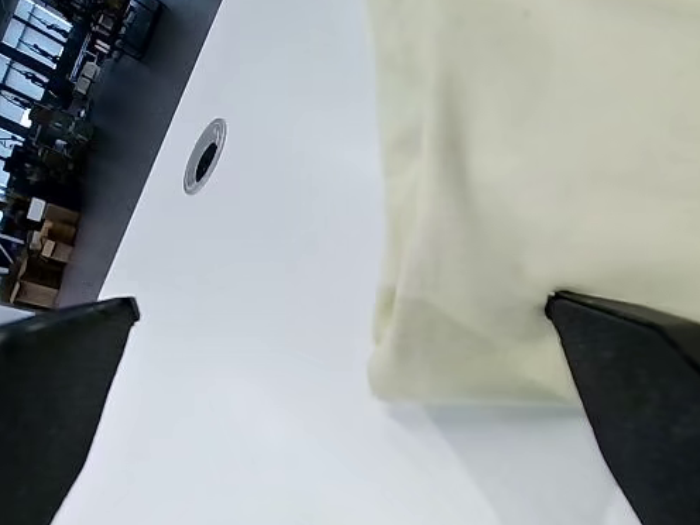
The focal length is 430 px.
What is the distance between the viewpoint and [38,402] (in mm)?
69

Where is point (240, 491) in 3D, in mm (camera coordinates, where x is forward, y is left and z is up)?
(184, 48, -102)

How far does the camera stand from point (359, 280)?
0.178m

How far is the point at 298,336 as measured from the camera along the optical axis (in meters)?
0.192

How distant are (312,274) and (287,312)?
0.89 inches

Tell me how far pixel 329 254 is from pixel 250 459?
9.9 cm

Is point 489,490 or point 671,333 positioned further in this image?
point 489,490

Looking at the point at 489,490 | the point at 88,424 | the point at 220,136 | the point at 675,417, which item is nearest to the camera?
the point at 675,417

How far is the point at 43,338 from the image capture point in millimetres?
72

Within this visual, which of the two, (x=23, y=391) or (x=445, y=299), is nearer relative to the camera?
(x=23, y=391)

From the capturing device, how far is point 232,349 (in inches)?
9.02

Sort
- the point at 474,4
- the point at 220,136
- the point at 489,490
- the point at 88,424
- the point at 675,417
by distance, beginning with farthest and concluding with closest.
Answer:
the point at 220,136, the point at 474,4, the point at 489,490, the point at 88,424, the point at 675,417

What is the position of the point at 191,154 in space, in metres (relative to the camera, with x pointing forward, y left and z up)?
(0.374, 0.131, 0.088)

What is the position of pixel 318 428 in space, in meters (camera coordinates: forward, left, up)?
(0.164, 0.013, -0.065)

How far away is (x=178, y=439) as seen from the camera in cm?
23.8

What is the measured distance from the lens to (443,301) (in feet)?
0.338

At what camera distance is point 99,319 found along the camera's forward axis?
0.088 m

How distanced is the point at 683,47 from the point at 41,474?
0.544ft

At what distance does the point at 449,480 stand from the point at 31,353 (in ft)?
0.346

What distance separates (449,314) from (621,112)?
0.070m

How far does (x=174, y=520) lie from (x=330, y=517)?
118 mm

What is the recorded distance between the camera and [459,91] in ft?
0.473

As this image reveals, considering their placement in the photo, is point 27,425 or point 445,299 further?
point 445,299
